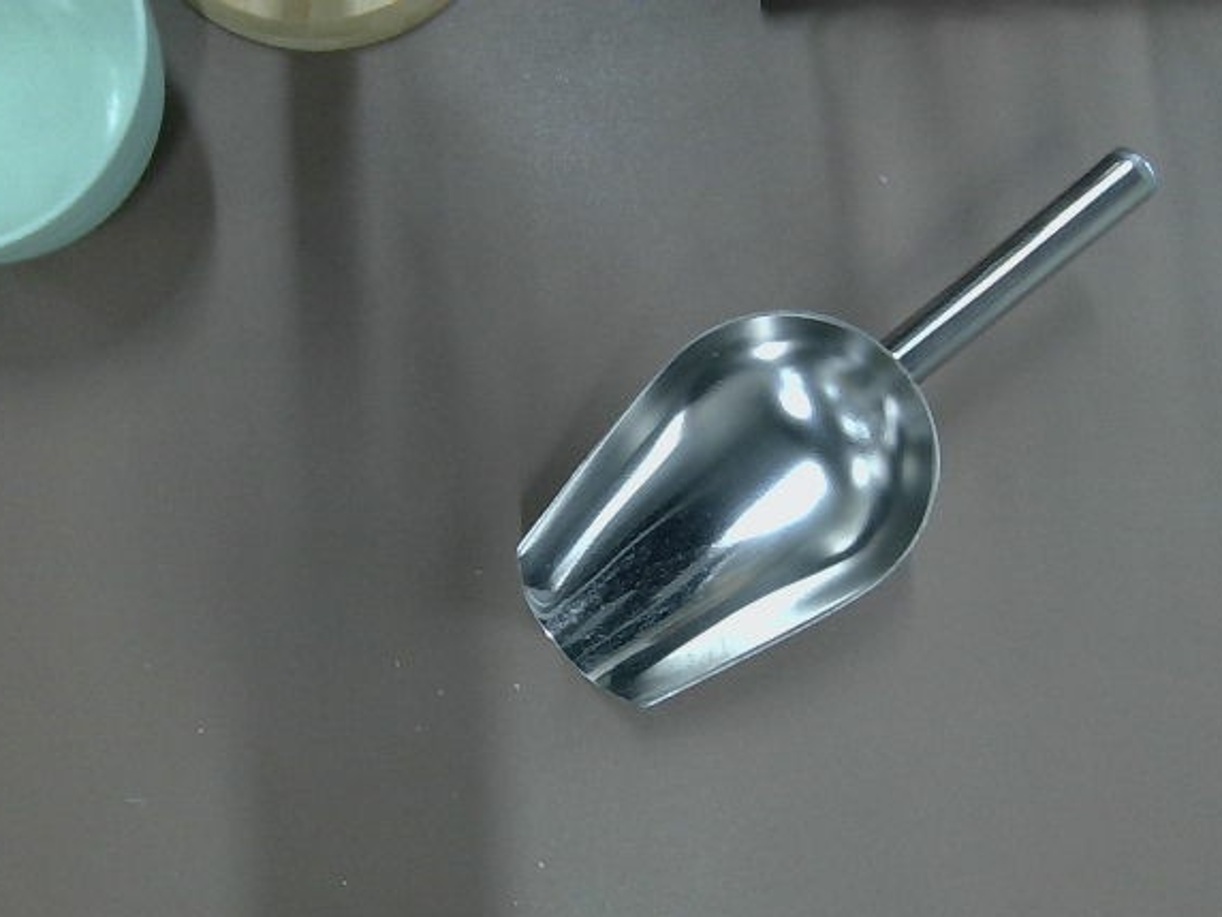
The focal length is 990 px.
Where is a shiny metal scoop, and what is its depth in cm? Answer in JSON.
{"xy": [733, 514], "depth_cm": 33.3}
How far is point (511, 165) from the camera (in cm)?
36.0
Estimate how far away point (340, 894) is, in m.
0.35
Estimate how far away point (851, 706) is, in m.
0.35
